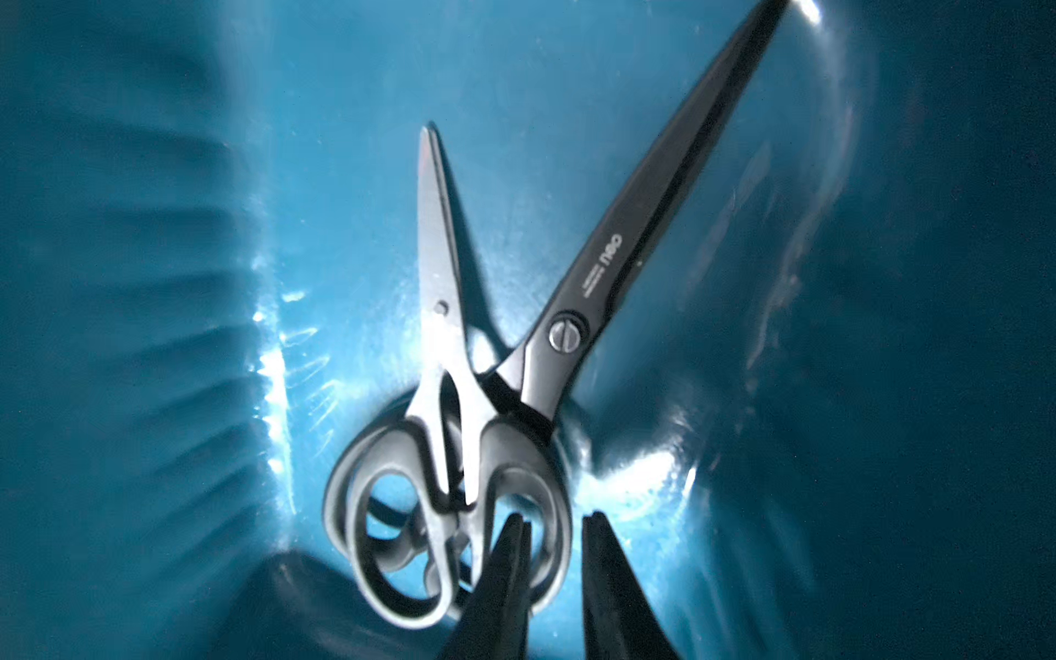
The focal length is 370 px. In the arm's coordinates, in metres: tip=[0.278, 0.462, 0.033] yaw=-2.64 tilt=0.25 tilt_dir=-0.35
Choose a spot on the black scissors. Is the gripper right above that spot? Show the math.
Black scissors: at (471, 457)
Going straight down, the gripper lands at: (535, 536)
Offset right in the picture ≈ -0.022 m
Offset up in the picture ≈ 0.009 m
Picture right, in the arm's axes = (cos(yaw), sin(yaw)) = (cos(-2.64), sin(-2.64)) = (-0.877, -0.481)
Picture up, in the arm's axes = (-sin(yaw), cos(yaw)) = (0.481, -0.877)
Move = offset right × picture right + offset up × picture up = -0.022 × (-0.877, -0.481) + 0.009 × (0.481, -0.877) = (0.024, 0.003) m
Goal = tip + move = (0.278, 0.462) + (0.024, 0.003) = (0.302, 0.465) m
Distance to move = √(0.024² + 0.003²) = 0.024 m
Lined up (within 0.02 m)? 0.024 ≥ 0.02, so no
